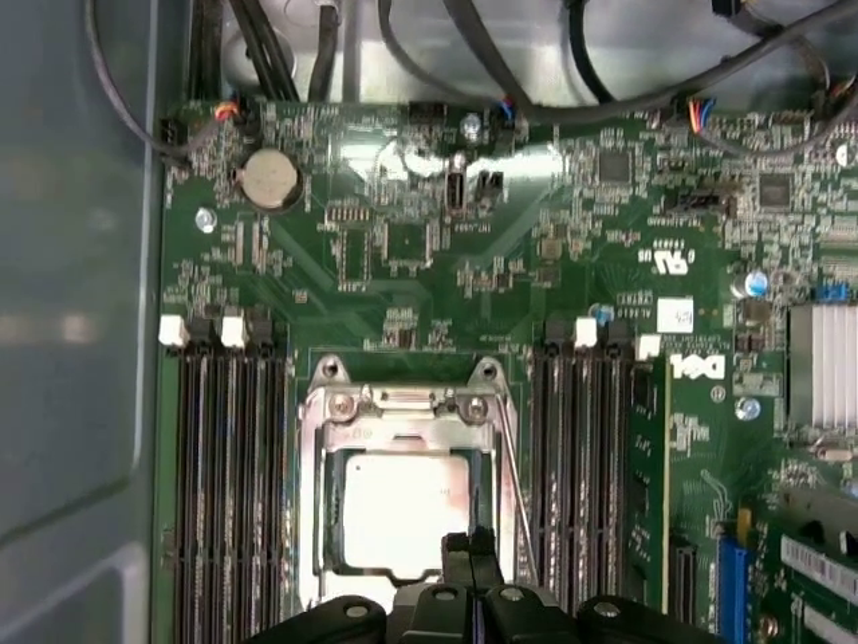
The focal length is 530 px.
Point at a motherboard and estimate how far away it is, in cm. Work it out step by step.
Position in the image: (445, 318)
Edge pixels: (505, 105), (505, 574)
Apparent span = 574 − 105 = 469 px
Actual span ≈ 15.9 cm
Depth = focal length × actual span ÷ apparent span = 530 × 15.9 ÷ 469 = 18.0 cm
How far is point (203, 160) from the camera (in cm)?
19.0
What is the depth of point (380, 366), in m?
0.19
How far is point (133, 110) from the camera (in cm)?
17.6
